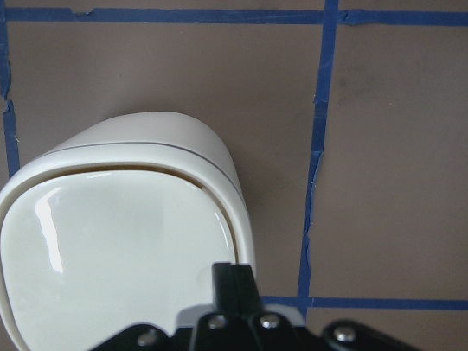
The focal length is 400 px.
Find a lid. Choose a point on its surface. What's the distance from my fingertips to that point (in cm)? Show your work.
Where the fingertips would meet: at (232, 291), depth ≈ 16.0 cm
Lid: at (108, 251), depth ≈ 18.9 cm
Ahead = object depth - fingertip depth = 18.9 - 16.0 = 2.9 cm
Right of the fingertips ≈ -5.7 cm
Down from the fingertips ≈ -0.8 cm
Distance = sqrt(ahead^2 + right^2 + down^2) = sqrt(2.9^2 + (-5.7)^2 + (-0.8)^2) = 6.4 cm
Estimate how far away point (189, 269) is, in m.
0.192
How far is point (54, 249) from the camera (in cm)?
18.9
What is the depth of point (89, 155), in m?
0.179
